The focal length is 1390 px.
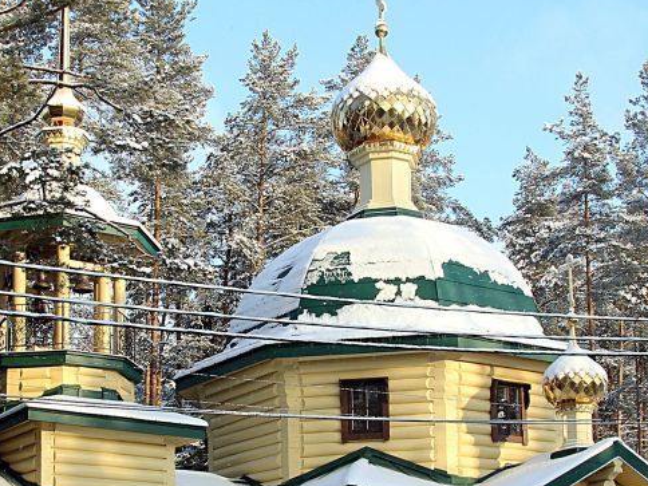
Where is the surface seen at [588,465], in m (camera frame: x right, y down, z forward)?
(3.94, 3.31, 20.64)

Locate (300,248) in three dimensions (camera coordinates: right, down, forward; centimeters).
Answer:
(-43, 10, 2564)

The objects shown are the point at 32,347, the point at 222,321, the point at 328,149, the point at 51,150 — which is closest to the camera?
the point at 51,150

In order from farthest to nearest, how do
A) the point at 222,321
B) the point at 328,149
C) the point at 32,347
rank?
the point at 328,149 → the point at 222,321 → the point at 32,347

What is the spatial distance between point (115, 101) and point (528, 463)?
902cm

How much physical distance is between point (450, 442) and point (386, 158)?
624 cm

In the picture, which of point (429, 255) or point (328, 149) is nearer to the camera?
point (429, 255)

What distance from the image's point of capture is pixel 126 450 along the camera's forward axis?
803 inches

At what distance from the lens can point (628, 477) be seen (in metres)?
21.6

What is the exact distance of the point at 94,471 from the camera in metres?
20.0

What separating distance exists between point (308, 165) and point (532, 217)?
27.2 ft

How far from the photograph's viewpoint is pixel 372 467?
2229 centimetres

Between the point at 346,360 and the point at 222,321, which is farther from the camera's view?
the point at 222,321

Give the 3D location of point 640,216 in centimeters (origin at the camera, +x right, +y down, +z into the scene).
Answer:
(815, -68, 3603)

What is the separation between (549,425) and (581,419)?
103 cm

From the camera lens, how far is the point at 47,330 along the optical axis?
86.9ft

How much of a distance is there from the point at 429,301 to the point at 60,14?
8.69 meters

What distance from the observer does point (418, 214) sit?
26.3m

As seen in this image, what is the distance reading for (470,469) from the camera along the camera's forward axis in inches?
902

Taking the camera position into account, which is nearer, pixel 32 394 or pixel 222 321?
pixel 32 394

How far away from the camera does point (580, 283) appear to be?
40310mm

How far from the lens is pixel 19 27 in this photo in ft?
54.7

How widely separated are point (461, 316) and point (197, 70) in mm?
17110
